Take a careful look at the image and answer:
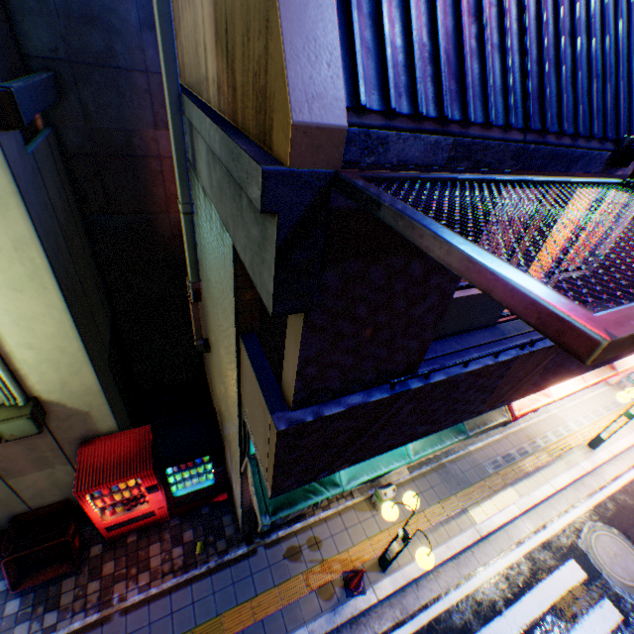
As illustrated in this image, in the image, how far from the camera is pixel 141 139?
5.40 m

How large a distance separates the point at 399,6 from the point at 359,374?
227 cm

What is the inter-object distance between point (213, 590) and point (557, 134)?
7917 millimetres

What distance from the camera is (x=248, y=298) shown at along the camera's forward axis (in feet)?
9.91

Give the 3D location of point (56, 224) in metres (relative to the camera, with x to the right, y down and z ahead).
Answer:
(-3.44, -1.22, 4.19)

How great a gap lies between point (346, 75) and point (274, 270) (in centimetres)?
90

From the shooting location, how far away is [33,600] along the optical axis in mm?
5355

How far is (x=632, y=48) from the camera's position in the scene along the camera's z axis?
7.48 feet

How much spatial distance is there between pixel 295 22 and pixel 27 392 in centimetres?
575

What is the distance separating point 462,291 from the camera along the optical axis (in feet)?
16.1

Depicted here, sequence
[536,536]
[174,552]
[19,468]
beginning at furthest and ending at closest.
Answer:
[536,536] → [174,552] → [19,468]

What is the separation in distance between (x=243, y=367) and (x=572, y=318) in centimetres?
308

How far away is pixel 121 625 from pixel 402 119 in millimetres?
7990

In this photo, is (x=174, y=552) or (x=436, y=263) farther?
(x=174, y=552)

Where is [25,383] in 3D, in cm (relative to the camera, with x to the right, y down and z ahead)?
(-412, 94, 447)

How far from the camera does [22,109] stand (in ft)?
9.83

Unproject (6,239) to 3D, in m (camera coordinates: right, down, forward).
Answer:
(-3.34, -0.84, 3.41)

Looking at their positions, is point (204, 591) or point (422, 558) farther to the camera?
point (204, 591)

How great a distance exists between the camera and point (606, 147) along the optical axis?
7.30 ft

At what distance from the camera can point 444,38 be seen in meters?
1.58

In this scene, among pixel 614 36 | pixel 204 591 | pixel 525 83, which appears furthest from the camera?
pixel 204 591

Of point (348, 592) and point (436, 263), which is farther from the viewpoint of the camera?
point (348, 592)

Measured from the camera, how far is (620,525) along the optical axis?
784 cm
